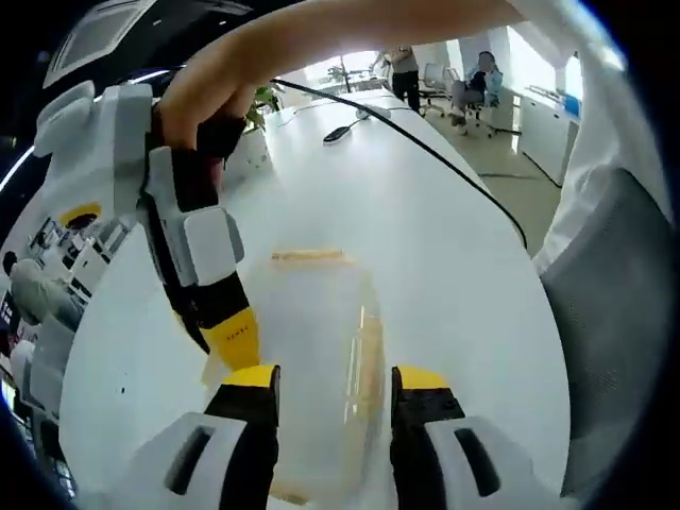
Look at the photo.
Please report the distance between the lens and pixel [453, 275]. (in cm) Estimated at 21.1 centimeters.
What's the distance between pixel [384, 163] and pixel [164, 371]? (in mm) That's roughly 506 millimeters.
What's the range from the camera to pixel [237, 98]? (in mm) Around 101 millimeters.
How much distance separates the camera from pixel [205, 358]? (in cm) Somewhere near 21.2 centimeters.
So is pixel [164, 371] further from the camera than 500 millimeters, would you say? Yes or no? No
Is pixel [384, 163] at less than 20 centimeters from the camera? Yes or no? No
